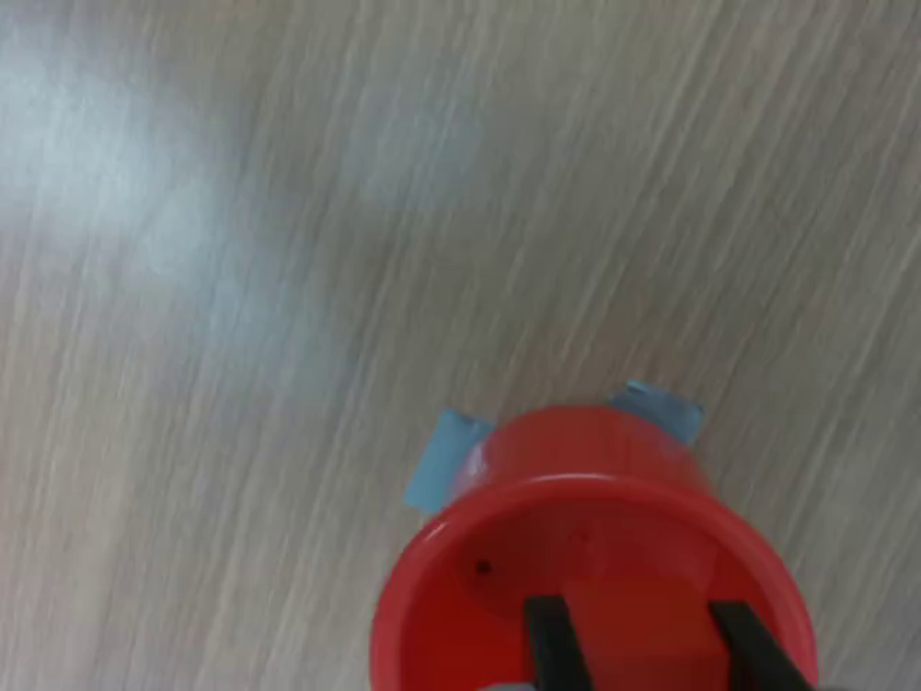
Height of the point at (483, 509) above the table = 7.2 centimetres
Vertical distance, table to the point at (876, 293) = 0.0 centimetres
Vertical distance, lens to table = 24.3 centimetres
